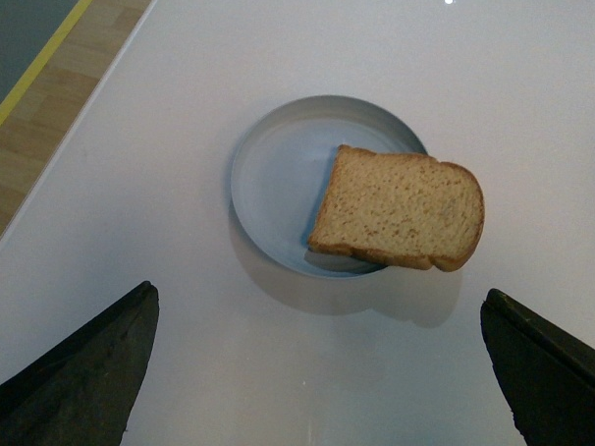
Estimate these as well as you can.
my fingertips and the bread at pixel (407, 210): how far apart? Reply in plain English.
Right now, the bread at pixel (407, 210) is 10.6 in from the gripper tips.
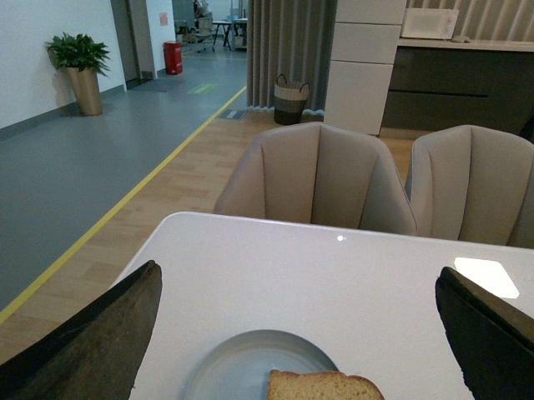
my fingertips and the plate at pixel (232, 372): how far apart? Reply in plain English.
Right now, the plate at pixel (232, 372) is 15.9 in from the gripper tips.
